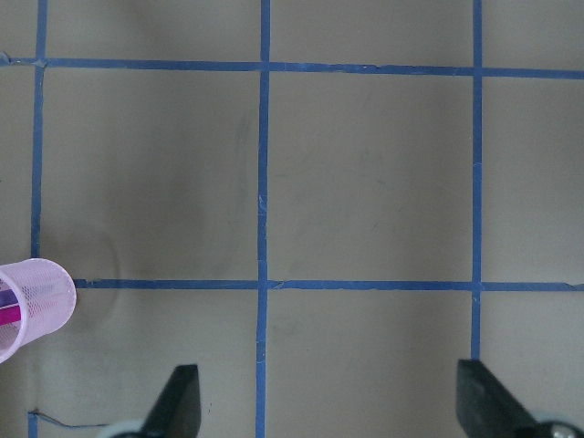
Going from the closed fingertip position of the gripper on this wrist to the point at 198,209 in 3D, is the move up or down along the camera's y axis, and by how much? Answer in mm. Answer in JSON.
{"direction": "up", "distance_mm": 68}

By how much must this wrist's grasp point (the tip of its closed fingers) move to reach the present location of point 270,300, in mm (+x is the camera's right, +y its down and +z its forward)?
(-37, 32, 304)

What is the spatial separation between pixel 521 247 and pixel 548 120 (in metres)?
0.146

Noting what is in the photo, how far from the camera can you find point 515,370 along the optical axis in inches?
18.63

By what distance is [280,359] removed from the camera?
0.465 m

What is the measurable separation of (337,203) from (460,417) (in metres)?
0.336

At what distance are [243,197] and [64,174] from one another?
0.637 ft

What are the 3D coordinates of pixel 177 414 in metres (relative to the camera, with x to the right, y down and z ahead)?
(-0.033, 0.055, 0.119)

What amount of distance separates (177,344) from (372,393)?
22.1cm

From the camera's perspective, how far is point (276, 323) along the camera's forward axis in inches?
18.30

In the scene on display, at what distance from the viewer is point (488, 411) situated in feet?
0.396

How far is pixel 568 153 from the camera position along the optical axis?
47.5 cm

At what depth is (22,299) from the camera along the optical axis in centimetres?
36.2

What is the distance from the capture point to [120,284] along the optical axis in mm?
459

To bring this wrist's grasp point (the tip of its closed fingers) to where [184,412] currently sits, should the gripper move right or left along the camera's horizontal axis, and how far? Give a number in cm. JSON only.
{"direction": "left", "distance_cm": 4.4}

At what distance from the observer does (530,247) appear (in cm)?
47.4

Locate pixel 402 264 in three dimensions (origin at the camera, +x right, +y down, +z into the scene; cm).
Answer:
(12.0, 5.0, 46.9)

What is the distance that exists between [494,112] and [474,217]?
119 mm

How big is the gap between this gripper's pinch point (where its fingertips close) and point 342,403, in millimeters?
342

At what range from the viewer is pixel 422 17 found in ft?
1.544

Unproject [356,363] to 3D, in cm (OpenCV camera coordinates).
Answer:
(6.9, 15.9, 46.7)

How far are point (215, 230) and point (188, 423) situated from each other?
0.341 meters
